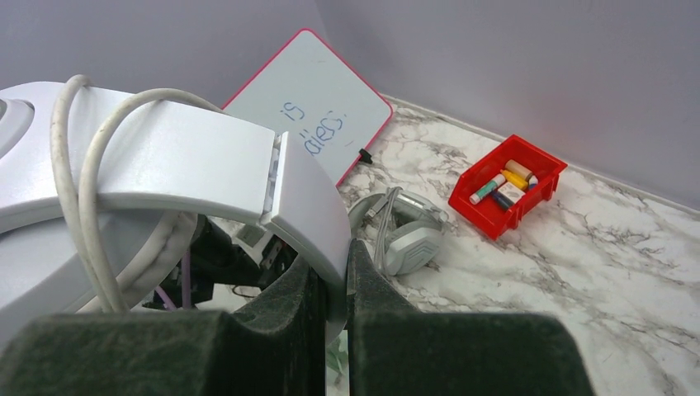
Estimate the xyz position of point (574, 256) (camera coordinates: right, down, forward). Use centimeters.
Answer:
(38.1, 9.8, 61.0)

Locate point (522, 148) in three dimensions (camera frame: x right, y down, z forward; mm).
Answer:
(329, -100, 686)

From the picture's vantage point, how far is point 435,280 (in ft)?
2.163

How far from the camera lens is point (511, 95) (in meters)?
0.706

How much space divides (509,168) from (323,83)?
457mm

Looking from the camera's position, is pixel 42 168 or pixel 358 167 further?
pixel 358 167

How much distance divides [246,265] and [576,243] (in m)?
0.553

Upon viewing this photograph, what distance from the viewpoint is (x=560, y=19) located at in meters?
0.533

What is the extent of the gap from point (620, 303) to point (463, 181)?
1.025ft

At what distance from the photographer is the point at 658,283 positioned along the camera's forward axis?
0.551 m

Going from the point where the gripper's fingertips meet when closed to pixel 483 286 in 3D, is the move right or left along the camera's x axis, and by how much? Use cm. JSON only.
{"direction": "right", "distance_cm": 23.6}

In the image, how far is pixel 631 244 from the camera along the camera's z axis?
1.949ft

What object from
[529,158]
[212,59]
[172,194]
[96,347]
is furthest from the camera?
[212,59]

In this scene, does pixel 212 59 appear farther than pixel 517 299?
Yes

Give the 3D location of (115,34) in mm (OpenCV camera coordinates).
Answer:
(-453, -317, 678)

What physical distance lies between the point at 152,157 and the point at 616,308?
2.220ft

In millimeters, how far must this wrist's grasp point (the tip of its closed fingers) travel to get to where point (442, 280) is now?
549

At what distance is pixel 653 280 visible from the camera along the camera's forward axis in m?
0.556

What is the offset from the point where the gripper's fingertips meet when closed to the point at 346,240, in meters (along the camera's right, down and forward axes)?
(0.003, -0.006, -0.032)

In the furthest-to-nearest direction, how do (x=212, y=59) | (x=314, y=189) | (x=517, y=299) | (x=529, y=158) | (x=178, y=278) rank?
1. (x=212, y=59)
2. (x=529, y=158)
3. (x=517, y=299)
4. (x=178, y=278)
5. (x=314, y=189)

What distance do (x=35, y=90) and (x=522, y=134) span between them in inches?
31.74

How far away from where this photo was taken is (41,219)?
76 millimetres

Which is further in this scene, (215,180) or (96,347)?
(215,180)

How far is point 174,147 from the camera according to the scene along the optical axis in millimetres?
80

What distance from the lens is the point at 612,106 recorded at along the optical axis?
1.881ft

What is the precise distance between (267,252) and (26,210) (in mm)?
362

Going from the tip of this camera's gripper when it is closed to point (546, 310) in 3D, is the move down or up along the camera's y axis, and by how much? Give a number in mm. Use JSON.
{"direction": "down", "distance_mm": 160}
